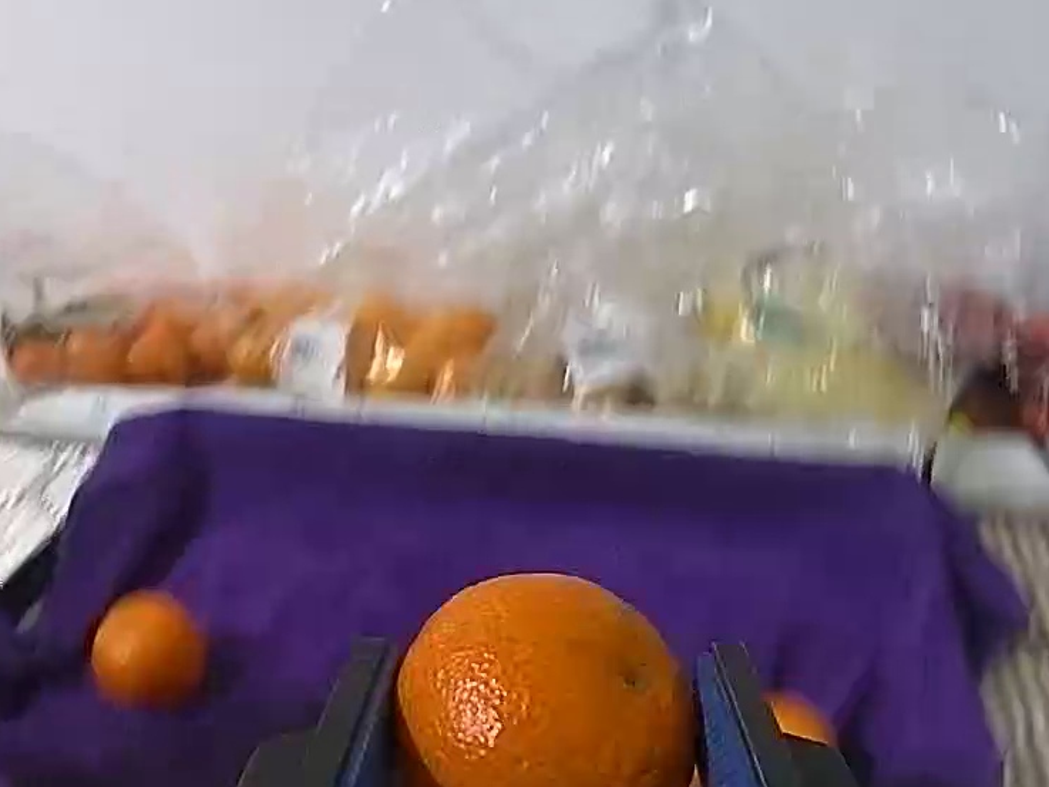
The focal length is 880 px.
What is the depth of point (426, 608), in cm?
31.6
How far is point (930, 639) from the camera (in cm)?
23.6
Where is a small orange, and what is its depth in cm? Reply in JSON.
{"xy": [145, 648], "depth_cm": 26.6}
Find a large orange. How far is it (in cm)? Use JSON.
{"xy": [545, 725], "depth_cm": 9.7}
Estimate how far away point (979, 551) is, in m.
0.29
